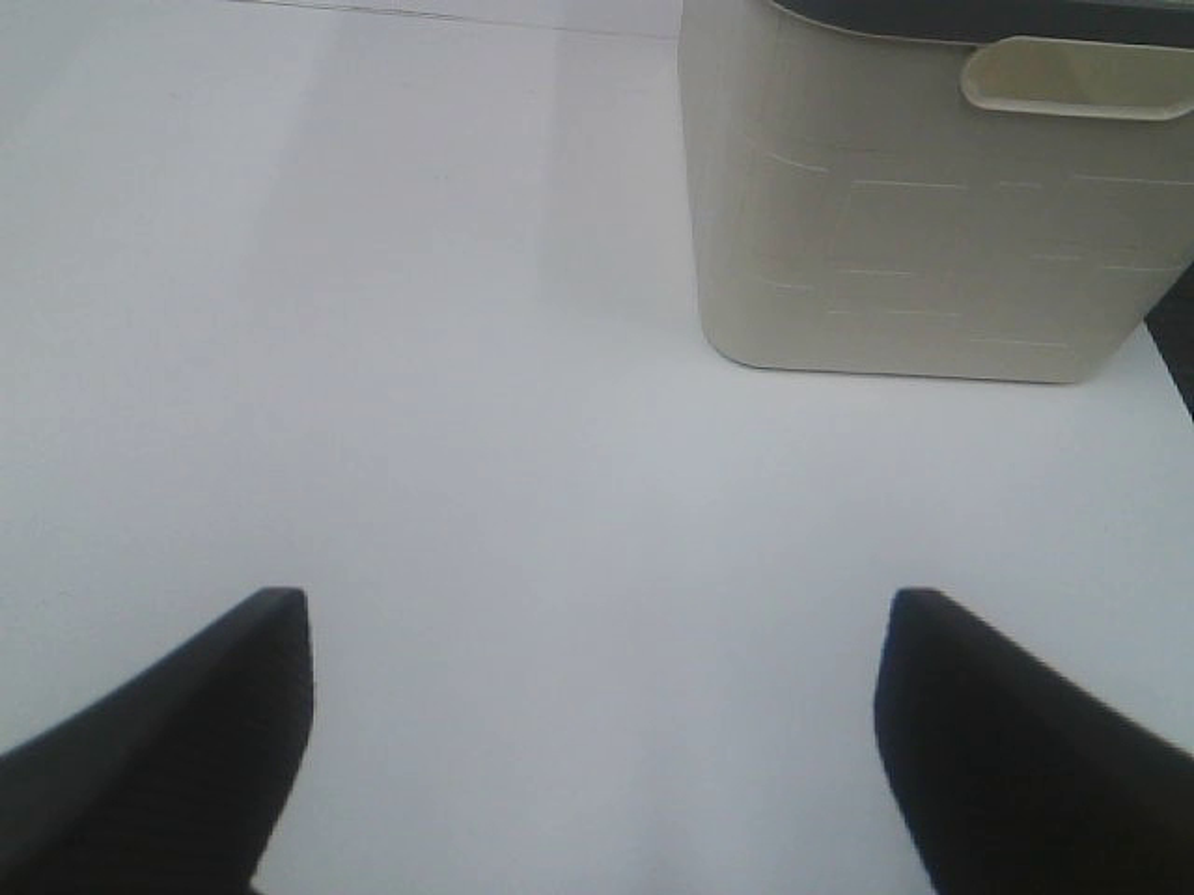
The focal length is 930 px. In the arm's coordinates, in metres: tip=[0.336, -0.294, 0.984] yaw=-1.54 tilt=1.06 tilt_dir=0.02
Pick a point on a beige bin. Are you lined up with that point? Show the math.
Beige bin: at (915, 207)
Where the gripper would land if lowered straight down: below the picture
Gap right in the picture ≈ 0.144 m
Gap up in the picture ≈ 0.269 m
Picture right, in the arm's axes = (cos(yaw), sin(yaw)) = (cos(-1.54), sin(-1.54)) = (0.031, -1.000)
Picture up, in the arm's axes = (-sin(yaw), cos(yaw)) = (1.000, 0.031)
Move = gap right × picture right + gap up × picture up = 0.144 × (0.031, -1.000) + 0.269 × (1.000, 0.031) = (0.273, -0.136) m
Goal = tip + move = (0.336, -0.294) + (0.273, -0.136) = (0.609, -0.430) m
Length of the move = √(0.273² + (-0.136)²) = 0.305 m
Lined up (within 0.02 m)? 0.305 ≥ 0.02, so no
